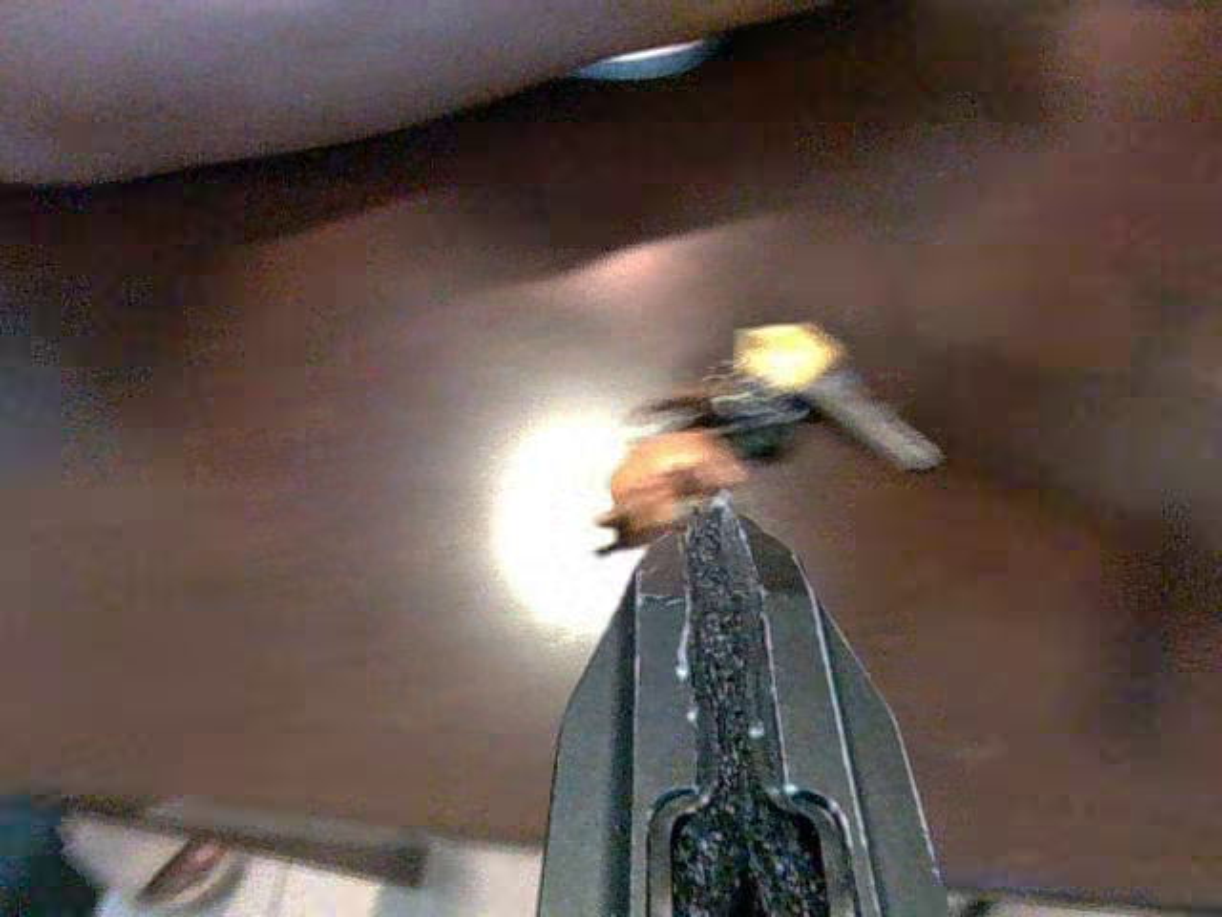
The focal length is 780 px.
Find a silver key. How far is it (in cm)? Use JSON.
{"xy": [837, 392], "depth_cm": 19.3}
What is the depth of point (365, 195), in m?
0.250
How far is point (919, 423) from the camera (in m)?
0.200
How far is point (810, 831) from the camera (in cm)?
6.5
